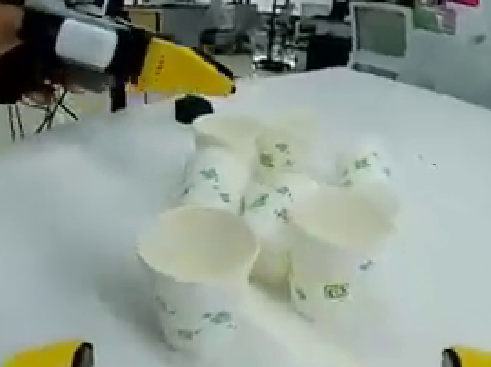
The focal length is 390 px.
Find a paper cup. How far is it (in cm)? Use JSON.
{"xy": [199, 251], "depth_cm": 21.5}
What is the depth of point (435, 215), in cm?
42.4
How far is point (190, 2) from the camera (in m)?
4.855
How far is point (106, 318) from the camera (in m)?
0.251
